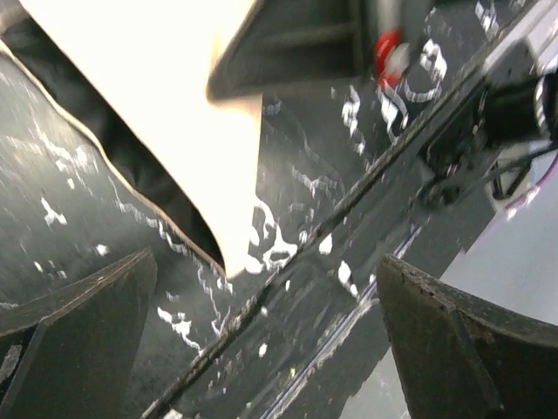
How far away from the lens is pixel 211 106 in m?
0.21

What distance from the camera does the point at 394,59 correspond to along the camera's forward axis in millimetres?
153

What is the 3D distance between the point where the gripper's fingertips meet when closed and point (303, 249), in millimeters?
146

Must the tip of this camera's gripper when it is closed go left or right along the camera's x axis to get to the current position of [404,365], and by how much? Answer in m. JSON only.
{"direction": "right", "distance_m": 0.046}

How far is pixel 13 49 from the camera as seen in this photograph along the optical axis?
20.3 cm

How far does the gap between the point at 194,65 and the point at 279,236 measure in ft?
0.44

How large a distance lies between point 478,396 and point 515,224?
0.40 m

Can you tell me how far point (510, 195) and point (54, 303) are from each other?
44.1cm

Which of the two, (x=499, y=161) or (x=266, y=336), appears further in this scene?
(x=499, y=161)

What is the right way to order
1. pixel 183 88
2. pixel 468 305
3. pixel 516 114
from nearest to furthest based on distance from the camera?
1. pixel 468 305
2. pixel 183 88
3. pixel 516 114

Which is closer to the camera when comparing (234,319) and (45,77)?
(45,77)

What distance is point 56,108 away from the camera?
0.21 meters

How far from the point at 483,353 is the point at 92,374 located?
0.09m

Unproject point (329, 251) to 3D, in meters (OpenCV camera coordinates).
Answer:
(0.040, 0.034, 0.304)

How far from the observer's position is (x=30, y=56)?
0.678 feet

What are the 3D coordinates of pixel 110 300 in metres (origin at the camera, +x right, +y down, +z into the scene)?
(-0.049, 0.026, 0.107)

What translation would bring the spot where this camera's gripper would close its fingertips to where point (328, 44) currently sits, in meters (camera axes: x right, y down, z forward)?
(0.028, -0.093, 0.020)

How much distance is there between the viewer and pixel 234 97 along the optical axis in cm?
19.1

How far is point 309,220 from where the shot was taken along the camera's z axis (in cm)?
29.3

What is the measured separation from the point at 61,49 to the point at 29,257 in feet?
0.40

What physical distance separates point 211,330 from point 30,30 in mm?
213

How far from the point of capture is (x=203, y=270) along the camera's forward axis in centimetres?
25.5

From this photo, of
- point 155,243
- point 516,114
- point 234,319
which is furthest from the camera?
point 516,114

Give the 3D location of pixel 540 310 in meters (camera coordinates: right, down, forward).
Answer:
(0.305, 0.118, 0.442)

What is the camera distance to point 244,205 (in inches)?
9.56

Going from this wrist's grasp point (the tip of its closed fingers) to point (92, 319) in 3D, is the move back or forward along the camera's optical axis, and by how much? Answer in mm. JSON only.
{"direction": "back", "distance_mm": 53}

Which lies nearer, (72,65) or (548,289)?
(72,65)
